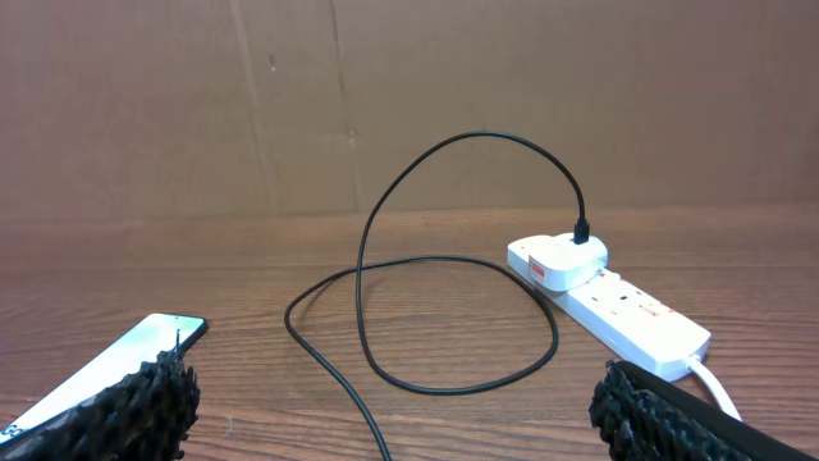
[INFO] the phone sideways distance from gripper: Left 0.248 m.
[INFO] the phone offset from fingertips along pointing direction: 0.246 m.
